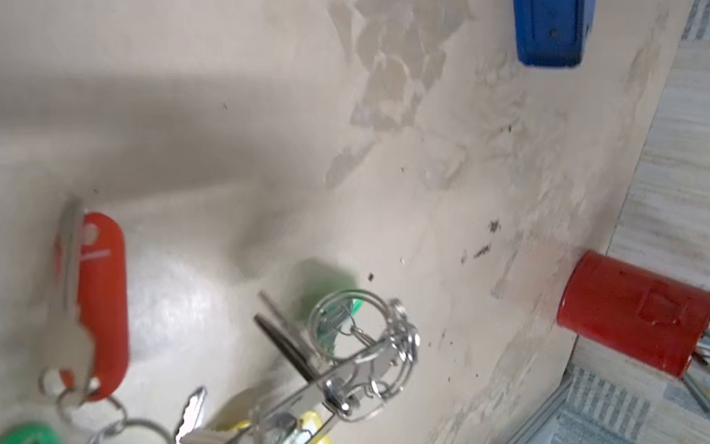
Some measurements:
- pixel (25, 148) camera range: 11.0 centimetres
- pixel (432, 433) z-depth: 40.2 centimetres
- pixel (164, 268) depth from viewpoint: 15.4 centimetres
- distance camera to pixel (435, 239): 30.0 centimetres
- range pixel (164, 268) to pixel (579, 352): 76.1 centimetres
- measured depth of pixel (662, 338): 52.0 centimetres
- pixel (583, 376) ↔ pixel (25, 148) distance: 83.1 centimetres
